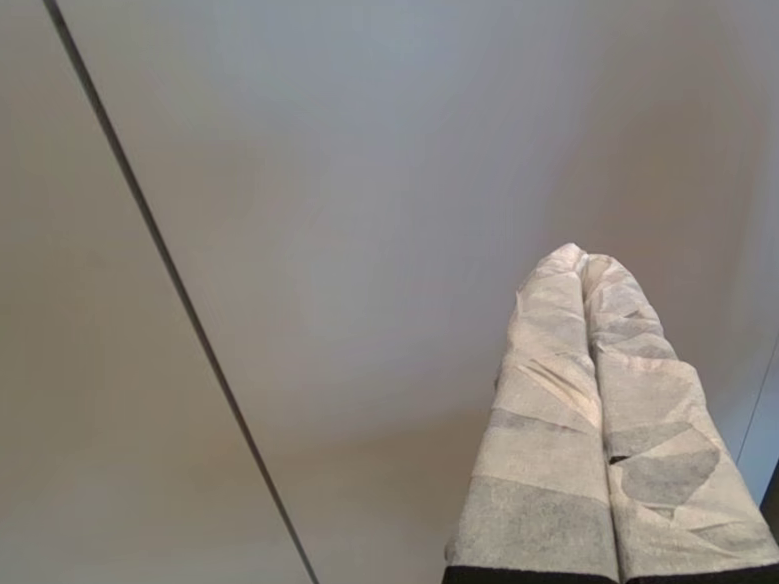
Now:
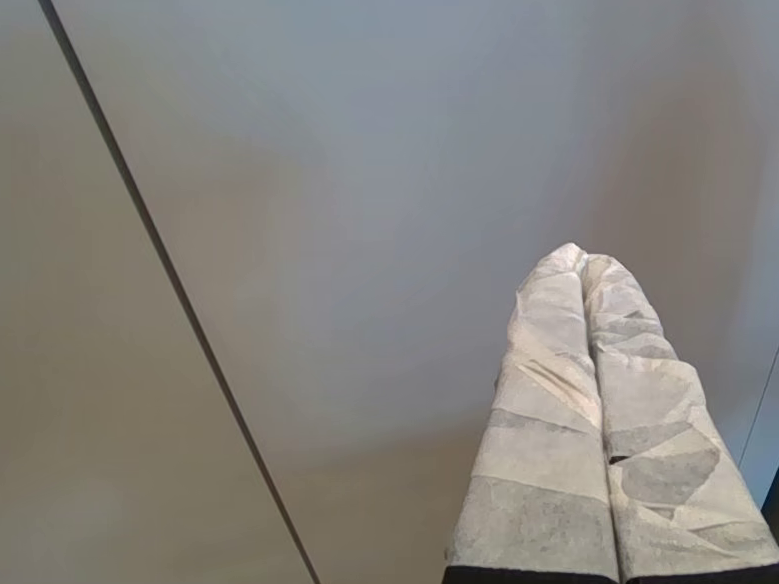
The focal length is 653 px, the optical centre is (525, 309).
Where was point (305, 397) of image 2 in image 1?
[357, 544]
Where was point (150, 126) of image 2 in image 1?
[268, 402]
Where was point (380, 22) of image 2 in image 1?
[429, 329]
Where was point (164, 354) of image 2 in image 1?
[258, 528]
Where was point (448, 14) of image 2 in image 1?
[476, 319]
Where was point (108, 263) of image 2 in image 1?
[228, 479]
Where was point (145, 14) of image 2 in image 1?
[273, 346]
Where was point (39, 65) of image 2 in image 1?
[201, 380]
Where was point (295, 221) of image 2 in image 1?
[360, 441]
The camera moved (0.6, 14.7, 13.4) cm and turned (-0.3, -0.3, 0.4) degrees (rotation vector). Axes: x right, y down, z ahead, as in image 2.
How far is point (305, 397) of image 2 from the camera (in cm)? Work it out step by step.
Same point in image 1: (357, 544)
Lens distortion: small
Corrected for the turn = (357, 544) rotated by (0.3, 0.3, -0.4) degrees = (363, 541)
Shift in y = 541 - 397 = 144 px
Pixels from centre = 541 - 309 = 232 px
Depth = (focal length * move down - pixels from centre * move ahead) / shift = (653 * 14.7 - 232 * 13.4) / 144 = (9599.1 - 3108.8) / 144 = 6490.3 / 144 = 45.1 cm
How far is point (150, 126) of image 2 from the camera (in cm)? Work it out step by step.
Same point in image 1: (268, 402)
Lens distortion: small
Corrected for the turn = (268, 402) rotated by (0.3, 0.3, -0.4) degrees = (273, 400)
Shift in y = 400 - 126 = 274 px
Pixels from centre = 400 - 309 = 91 px
Depth = (focal length * move down - pixels from centre * move ahead) / shift = (653 * 14.7 - 91 * 13.4) / 274 = (9599.1 - 1219.4) / 274 = 8379.7 / 274 = 30.6 cm
